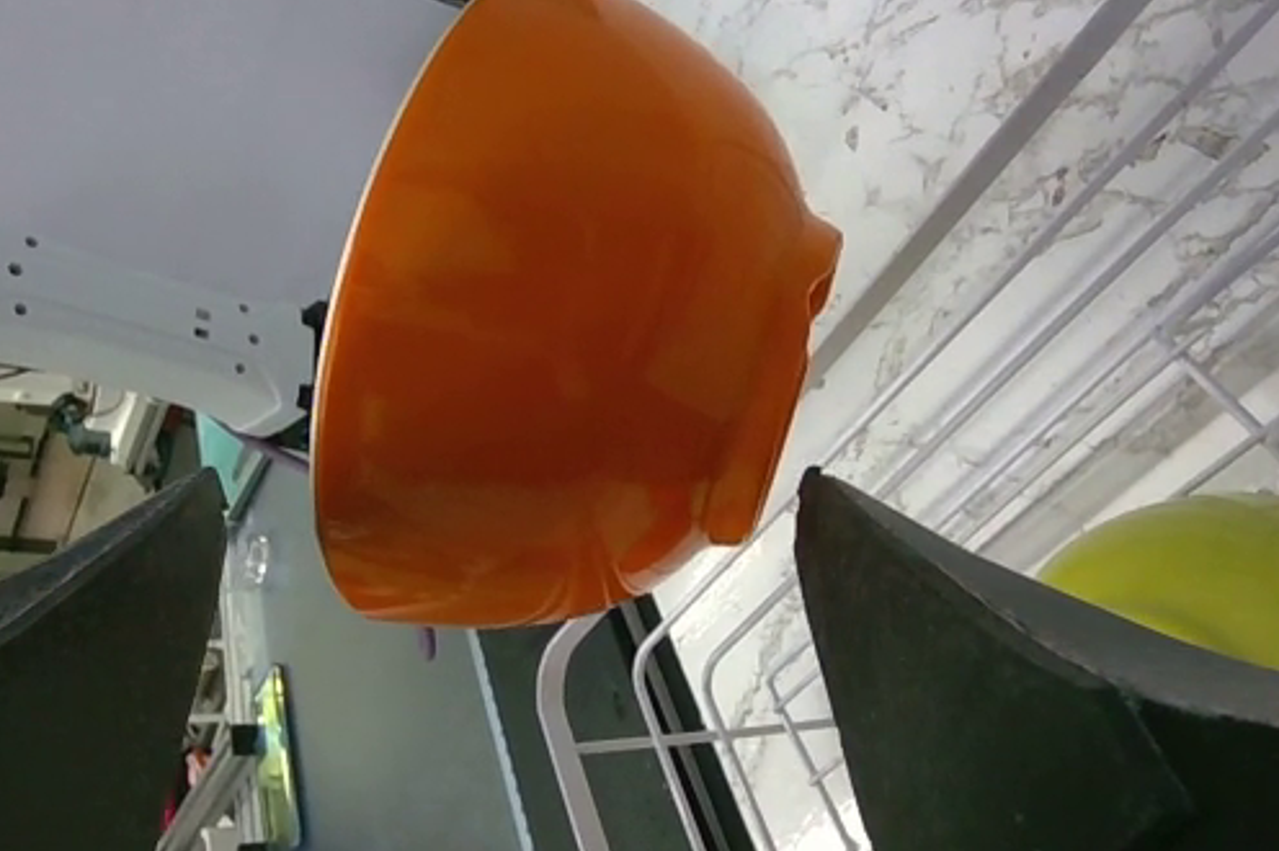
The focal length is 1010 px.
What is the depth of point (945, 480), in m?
0.364
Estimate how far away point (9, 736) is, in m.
0.087
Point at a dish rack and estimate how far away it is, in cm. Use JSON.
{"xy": [1148, 349], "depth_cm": 31.1}
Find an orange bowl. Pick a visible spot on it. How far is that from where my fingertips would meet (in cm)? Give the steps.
Where the fingertips would meet: pixel (508, 499), depth: about 14.9 cm
Orange bowl: pixel (581, 292), depth: about 12.8 cm
Ahead = object depth - fingertip depth = 12.8 - 14.9 = -2.1 cm
Right of the fingertips: about 1.0 cm
Down from the fingertips: about -2.9 cm
Straight-line distance = sqrt(ahead^2 + right^2 + down^2) = sqrt((-2.1)^2 + 1.0^2 + (-2.9)^2) = 3.7 cm
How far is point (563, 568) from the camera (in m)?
0.140
